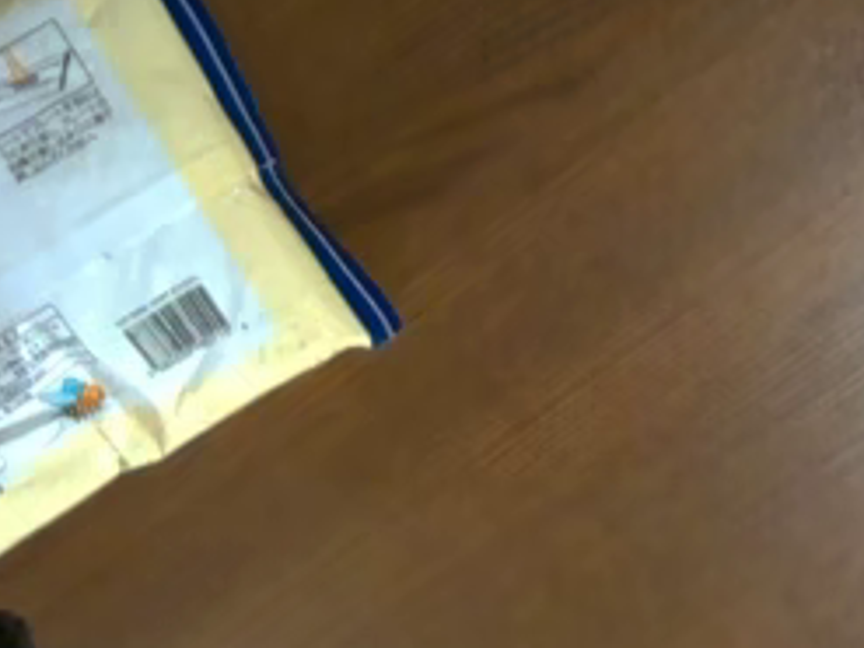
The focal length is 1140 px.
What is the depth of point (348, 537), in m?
0.356
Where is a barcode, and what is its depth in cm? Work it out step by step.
Location: (180, 320)
Edge pixels: (136, 348), (211, 303)
Size in the image = sqrt((211 - 136)**2 + (348 - 303)**2) = 87 px
Actual size ~ 2.4 cm
Distance = focal length * actual size / size in the image = 1140 * 2.4 / 87 = 31.4 cm
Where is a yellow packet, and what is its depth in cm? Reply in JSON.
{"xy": [15, 267], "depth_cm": 30.2}
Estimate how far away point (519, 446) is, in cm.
35.5
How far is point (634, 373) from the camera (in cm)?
35.4
